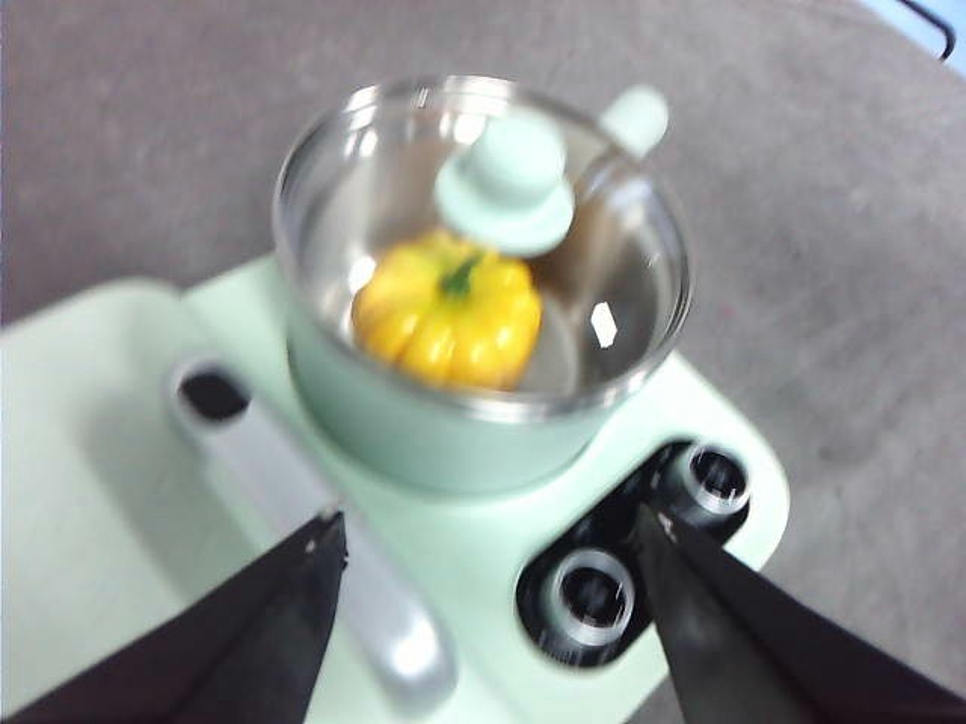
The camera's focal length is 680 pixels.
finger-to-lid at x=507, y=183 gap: 13.3 centimetres
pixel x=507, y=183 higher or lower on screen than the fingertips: higher
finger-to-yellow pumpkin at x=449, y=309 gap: 16.6 centimetres
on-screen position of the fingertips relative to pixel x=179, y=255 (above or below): below
